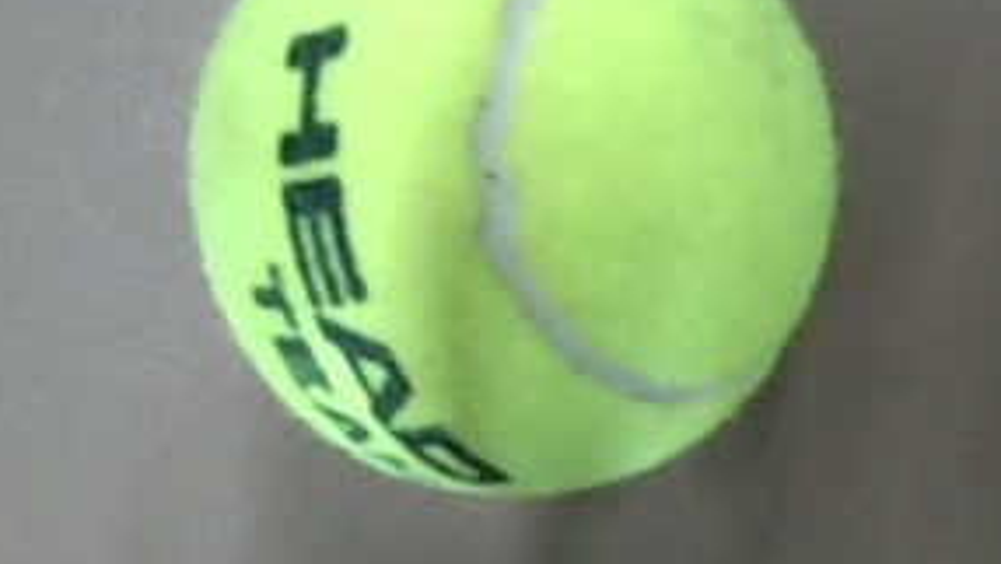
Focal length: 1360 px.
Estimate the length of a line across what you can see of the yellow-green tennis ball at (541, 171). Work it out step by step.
Real size ≈ 6.2 cm
Endpoints: (190, 171), (834, 171)
Size in pixels = 834 - 190 = 644 px
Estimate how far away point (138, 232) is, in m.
0.171
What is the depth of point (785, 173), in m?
0.129
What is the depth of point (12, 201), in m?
0.169
